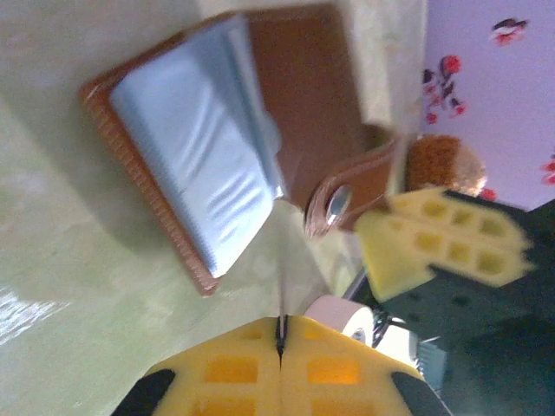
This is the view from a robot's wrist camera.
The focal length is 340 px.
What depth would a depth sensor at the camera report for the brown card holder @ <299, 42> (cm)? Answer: 11.2 centimeters
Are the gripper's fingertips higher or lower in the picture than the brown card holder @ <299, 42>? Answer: Lower
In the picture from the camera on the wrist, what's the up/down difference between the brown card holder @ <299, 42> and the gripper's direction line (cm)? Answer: Up 6.5 centimeters
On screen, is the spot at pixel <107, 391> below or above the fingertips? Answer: Below
